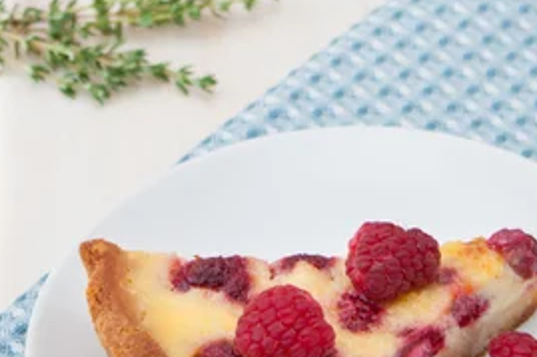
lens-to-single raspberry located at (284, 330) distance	59.0 centimeters
